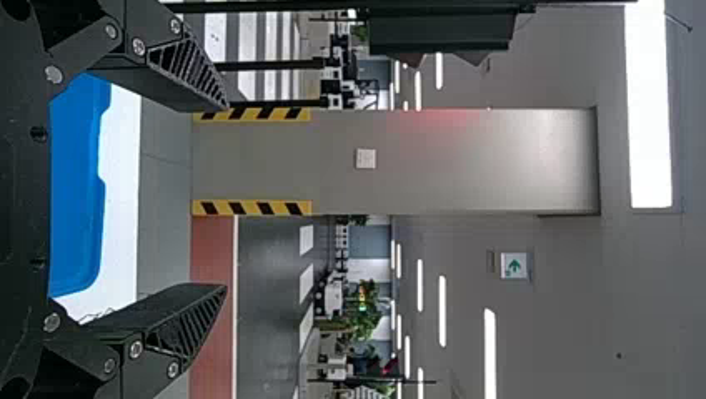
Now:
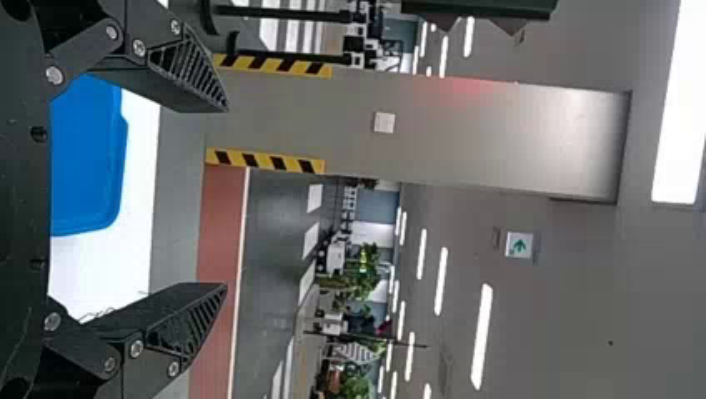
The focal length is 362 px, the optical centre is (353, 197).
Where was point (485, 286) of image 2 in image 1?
[487, 312]
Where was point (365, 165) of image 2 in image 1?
[352, 201]
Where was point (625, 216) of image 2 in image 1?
[611, 226]
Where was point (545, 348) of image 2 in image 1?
[555, 369]
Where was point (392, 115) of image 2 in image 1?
[372, 151]
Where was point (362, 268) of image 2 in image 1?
[361, 306]
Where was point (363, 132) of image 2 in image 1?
[347, 169]
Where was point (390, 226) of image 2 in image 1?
[385, 260]
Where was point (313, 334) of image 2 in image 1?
[318, 382]
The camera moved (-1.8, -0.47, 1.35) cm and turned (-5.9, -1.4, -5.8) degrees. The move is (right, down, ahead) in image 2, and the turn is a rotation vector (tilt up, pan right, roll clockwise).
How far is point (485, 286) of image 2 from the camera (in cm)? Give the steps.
Same point in image 1: (487, 312)
Lens distortion: small
Corrected for the turn = (487, 312) rotated by (5.9, 1.4, 5.8) degrees = (483, 286)
Parallax in x = 483 − 485 = -2 px, too small to triangulate
Estimated depth ≈ 412.6 cm
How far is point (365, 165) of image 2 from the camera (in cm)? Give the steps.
Same point in image 1: (352, 201)
Lens distortion: small
Corrected for the turn = (352, 201) rotated by (5.9, 1.4, 5.8) degrees = (362, 164)
Parallax in x = 362 − 365 = -3 px, too small to triangulate
Estimated depth ≈ 226.5 cm
